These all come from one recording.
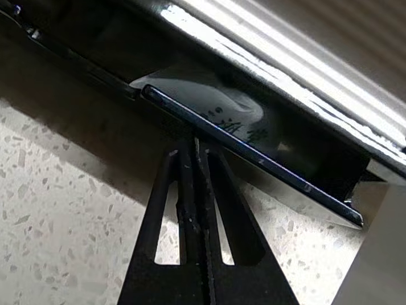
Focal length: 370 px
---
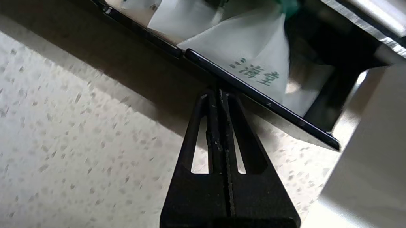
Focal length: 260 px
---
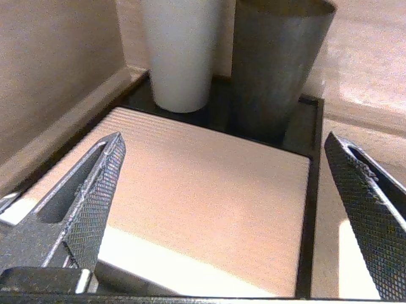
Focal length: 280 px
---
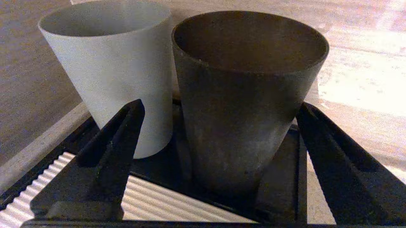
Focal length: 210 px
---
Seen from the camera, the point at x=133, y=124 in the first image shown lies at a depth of 0.168m.
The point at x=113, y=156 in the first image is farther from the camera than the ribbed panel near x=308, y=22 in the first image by 0.053m.
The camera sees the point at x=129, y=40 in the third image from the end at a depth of 0.159m.
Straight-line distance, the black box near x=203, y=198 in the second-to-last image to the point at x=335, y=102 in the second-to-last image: 0.234m.
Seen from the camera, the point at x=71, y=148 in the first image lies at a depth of 0.161m.
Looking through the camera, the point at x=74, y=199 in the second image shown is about 0.158m away.
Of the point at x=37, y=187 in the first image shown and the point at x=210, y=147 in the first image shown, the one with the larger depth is the point at x=37, y=187 in the first image shown.
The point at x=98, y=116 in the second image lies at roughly 0.159m from the camera.
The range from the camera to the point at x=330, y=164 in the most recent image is 0.086m.
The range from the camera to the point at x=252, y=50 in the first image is 0.104m.
